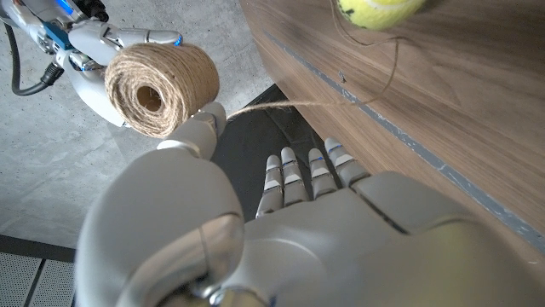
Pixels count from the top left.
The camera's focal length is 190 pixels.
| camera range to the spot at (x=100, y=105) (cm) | 22.1 |
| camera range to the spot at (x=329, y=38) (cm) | 29.3 |
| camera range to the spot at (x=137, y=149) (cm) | 94.2 |
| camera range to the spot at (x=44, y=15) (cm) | 21.4 |
